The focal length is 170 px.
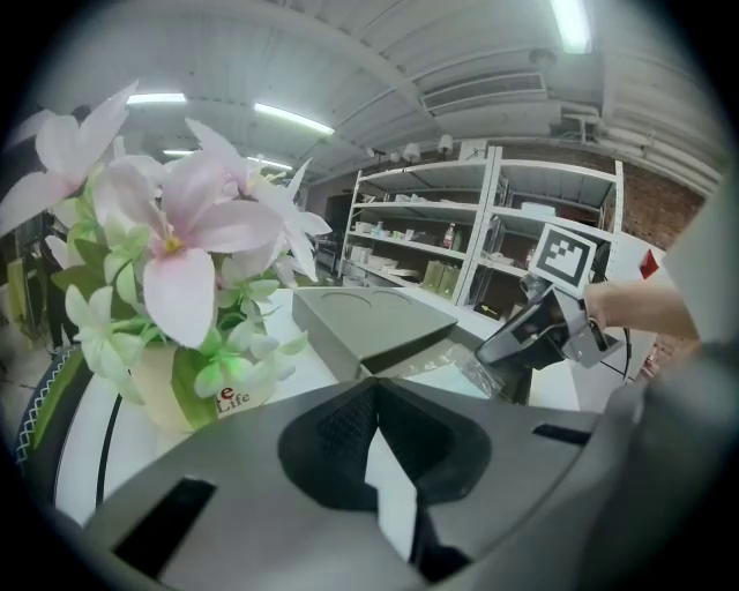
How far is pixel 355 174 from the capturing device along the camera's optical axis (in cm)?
355.8

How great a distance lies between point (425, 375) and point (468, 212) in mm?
1676

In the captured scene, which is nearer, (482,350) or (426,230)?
(482,350)

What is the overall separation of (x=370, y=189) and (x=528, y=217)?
9.039 ft

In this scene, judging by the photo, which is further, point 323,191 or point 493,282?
point 323,191

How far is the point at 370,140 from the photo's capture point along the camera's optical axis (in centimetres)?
272.5

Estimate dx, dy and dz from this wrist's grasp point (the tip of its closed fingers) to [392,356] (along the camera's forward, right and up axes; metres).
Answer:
(0.082, 0.013, -0.016)

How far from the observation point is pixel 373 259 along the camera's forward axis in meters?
2.24

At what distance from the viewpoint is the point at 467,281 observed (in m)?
1.34

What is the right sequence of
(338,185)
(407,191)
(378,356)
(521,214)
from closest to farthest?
(378,356) < (521,214) < (407,191) < (338,185)

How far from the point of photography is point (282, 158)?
374.1 centimetres

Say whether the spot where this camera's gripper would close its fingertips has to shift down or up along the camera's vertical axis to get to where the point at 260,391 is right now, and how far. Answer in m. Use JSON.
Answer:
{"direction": "down", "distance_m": 0.025}

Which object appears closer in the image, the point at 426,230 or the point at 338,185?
the point at 426,230

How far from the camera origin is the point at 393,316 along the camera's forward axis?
259 millimetres

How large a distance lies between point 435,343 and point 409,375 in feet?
0.37

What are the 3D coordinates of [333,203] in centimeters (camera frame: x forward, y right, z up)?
(330.1, -82.0, 188.0)

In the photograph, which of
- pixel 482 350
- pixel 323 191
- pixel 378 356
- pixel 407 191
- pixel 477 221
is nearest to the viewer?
pixel 378 356

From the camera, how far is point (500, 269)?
1143mm

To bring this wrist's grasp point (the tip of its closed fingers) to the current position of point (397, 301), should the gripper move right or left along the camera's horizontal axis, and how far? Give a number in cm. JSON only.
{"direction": "right", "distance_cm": 3.9}

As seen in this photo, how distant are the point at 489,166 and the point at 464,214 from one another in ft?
1.60

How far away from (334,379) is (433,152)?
3.22 m

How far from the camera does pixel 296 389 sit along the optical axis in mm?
153

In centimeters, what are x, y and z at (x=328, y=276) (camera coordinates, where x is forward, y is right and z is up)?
(299.2, -78.0, 32.8)

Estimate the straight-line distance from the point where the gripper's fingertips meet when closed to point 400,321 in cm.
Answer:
14.3

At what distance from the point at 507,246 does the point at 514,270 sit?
2.231ft

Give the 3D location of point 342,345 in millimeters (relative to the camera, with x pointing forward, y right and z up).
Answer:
(168, -31, -50)

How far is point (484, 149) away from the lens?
1.13 m
